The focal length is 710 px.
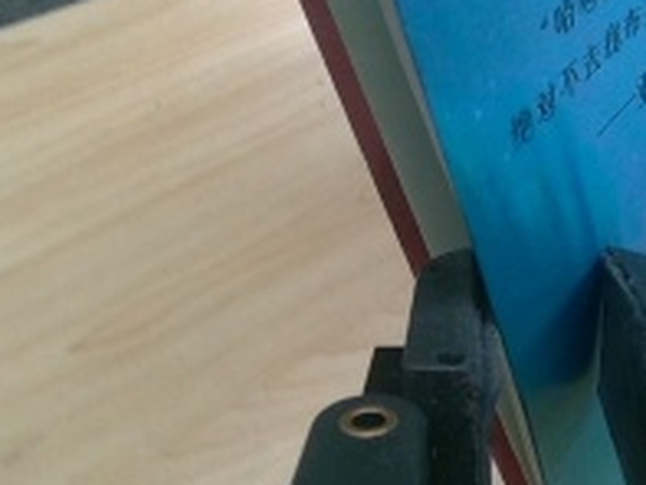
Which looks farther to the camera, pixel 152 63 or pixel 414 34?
pixel 152 63

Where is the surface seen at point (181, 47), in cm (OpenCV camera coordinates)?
(-6.6, -9.5, 37.4)

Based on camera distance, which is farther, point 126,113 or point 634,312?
point 126,113

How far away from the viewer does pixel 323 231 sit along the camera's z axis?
1.002ft

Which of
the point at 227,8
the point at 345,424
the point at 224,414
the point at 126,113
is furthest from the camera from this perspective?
the point at 227,8

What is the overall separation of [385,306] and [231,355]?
0.199ft

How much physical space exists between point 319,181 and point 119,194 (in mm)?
82

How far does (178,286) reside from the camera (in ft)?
0.963

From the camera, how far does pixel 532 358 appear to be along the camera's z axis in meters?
0.090

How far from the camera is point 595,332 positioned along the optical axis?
0.093 meters

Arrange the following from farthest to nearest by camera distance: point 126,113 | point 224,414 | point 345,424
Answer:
point 126,113
point 224,414
point 345,424

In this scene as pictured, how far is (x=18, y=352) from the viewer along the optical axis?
0.925 feet

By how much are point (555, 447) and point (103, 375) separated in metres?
0.210

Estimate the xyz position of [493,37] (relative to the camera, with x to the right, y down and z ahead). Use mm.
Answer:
(18, -22, 75)

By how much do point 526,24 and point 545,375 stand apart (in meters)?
0.045

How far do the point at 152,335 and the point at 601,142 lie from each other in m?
0.225

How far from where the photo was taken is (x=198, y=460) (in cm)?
25.3

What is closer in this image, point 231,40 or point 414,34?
point 414,34

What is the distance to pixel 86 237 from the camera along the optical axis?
1.016ft

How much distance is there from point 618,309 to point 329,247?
22.0 cm

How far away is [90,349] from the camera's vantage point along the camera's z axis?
0.920ft

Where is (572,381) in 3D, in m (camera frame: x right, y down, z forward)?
(0.034, 0.019, 0.094)

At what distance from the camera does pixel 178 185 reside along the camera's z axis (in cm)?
32.3
